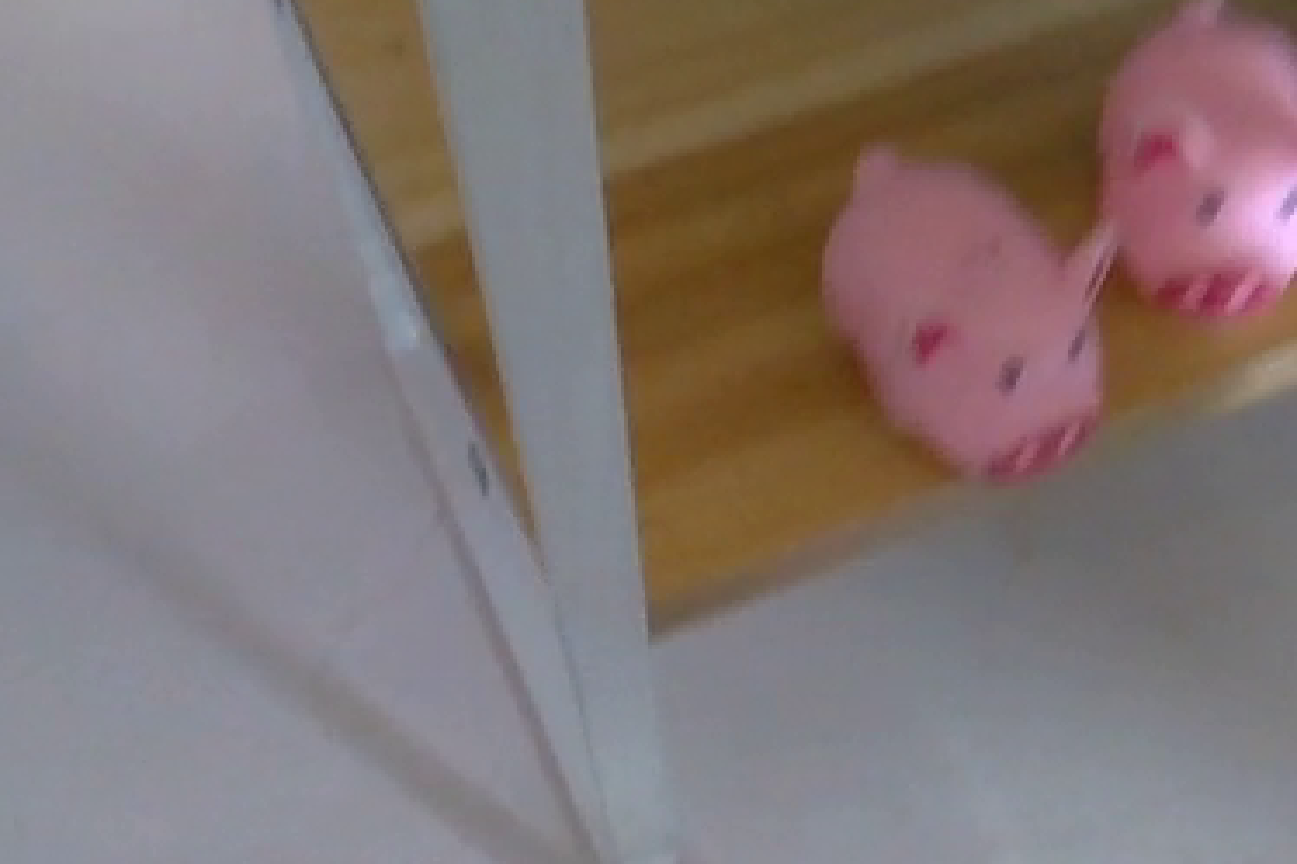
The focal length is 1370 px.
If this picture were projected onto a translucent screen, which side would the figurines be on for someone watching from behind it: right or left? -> left
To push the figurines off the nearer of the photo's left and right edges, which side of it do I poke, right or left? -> left
